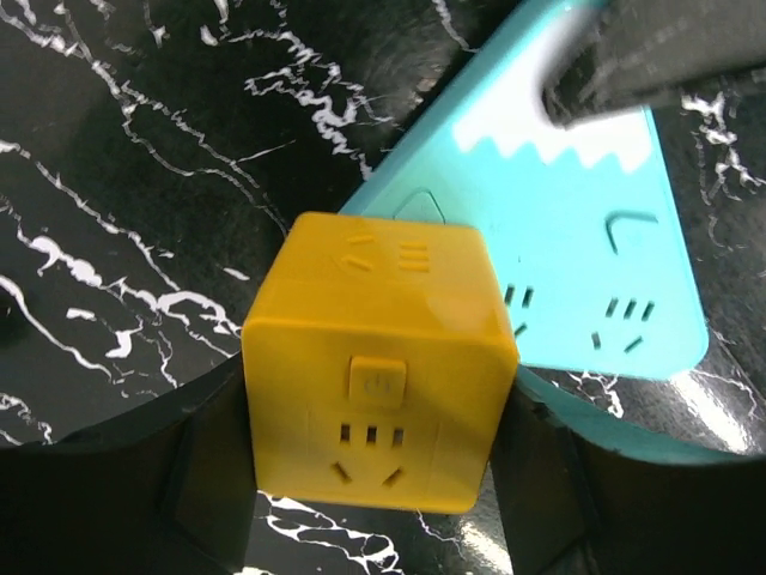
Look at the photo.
### Should the photographer's focus distance for the yellow cube plug adapter be set nearer or farther compared with that for the teal power strip?
Nearer.

### If the teal power strip tows the yellow cube plug adapter behind it, which way is the pair heading in the image, left or right?
Right.

### Dragging both straight at the camera, does the yellow cube plug adapter reach it before the teal power strip?
Yes.

### In this frame rotated by 180 degrees, is the yellow cube plug adapter to the left or right of the teal power strip?
Right.

### With y measured upward from the image's bottom edge, is the y of the yellow cube plug adapter less than the y of the teal power strip?
Yes.

